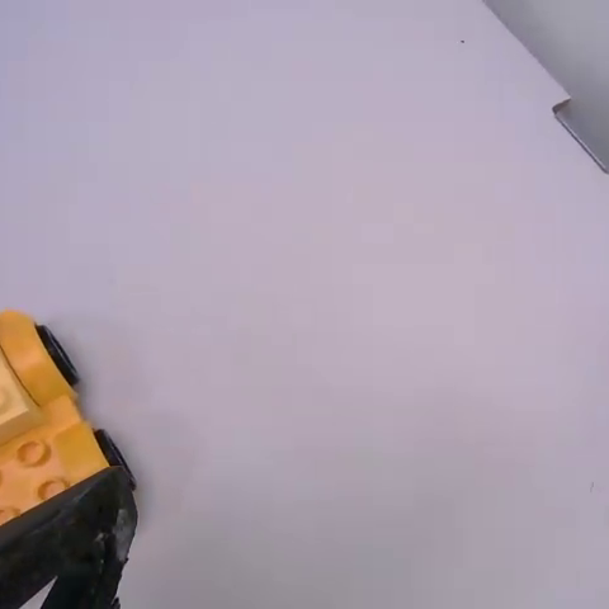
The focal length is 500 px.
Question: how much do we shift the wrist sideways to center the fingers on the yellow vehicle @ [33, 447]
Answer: For the yellow vehicle @ [33, 447]: 122 mm to the left.

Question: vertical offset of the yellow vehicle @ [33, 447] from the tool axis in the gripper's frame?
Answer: The up/down move of the end effector in its own frame that lines it up with the yellow vehicle @ [33, 447] is 47 mm down.

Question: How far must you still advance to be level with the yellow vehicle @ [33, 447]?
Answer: 65 mm ahead.

